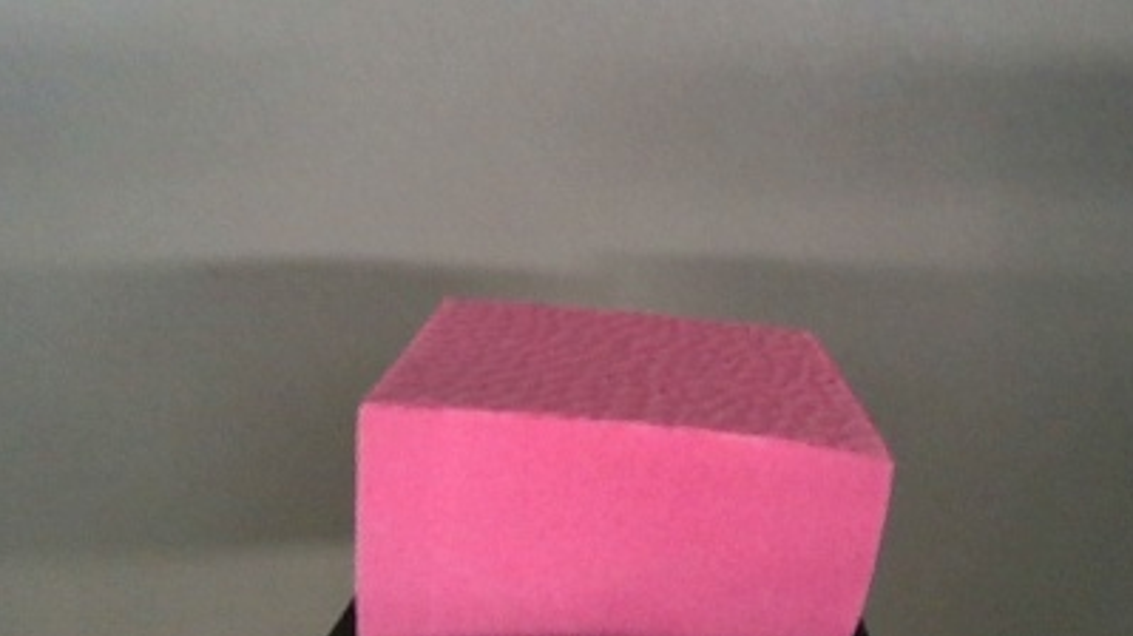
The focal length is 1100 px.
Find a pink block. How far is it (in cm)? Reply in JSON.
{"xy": [623, 509], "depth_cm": 11.8}
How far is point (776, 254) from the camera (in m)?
0.257
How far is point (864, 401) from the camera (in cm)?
27.1
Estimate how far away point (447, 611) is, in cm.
11.9
